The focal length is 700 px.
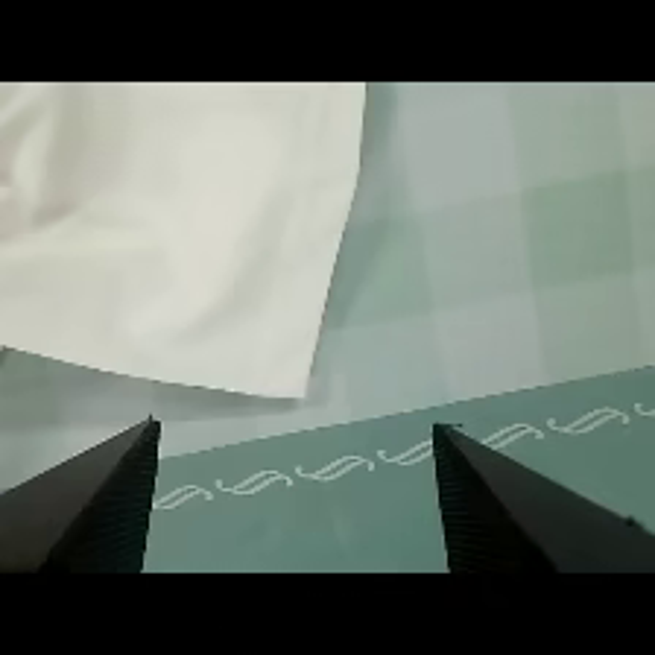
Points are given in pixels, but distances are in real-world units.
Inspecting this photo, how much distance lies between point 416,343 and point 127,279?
0.116 meters

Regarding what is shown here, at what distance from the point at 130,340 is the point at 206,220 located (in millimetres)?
57

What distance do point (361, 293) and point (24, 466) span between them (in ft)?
0.517

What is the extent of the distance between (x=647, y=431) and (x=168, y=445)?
0.632 ft

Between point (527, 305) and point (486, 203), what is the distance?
43 millimetres

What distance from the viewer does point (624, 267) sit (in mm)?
266

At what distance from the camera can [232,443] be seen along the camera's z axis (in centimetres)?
28.8

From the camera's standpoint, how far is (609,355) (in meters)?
0.274

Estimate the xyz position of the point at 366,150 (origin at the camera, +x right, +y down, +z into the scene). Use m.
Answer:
(0.023, -0.070, 0.261)

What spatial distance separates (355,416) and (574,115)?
140mm

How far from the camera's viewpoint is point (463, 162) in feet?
0.853

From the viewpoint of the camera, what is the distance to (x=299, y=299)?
274 mm

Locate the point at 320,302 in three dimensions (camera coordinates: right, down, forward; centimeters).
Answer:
(0.6, -1.4, 27.3)

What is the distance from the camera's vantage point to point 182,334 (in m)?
0.278

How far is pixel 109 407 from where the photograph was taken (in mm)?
287

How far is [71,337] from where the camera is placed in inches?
10.91

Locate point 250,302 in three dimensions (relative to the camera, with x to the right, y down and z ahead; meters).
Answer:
(-0.021, -0.014, 0.275)

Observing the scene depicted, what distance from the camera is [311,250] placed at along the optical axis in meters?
0.269
